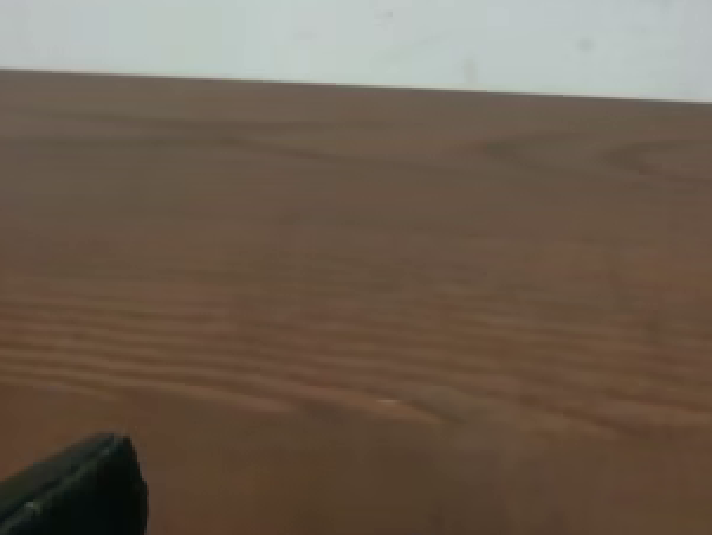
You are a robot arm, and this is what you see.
What depth would a depth sensor at the camera report for the surface at (76, 458)?
[A] 9cm
[B] 15cm
A
What depth would a depth sensor at the camera report for the surface at (150, 20)?
[A] 33cm
[B] 62cm
B
What depth would a depth sensor at the camera report for the surface at (244, 379)?
[A] 17cm
[B] 36cm
[C] 8cm
B
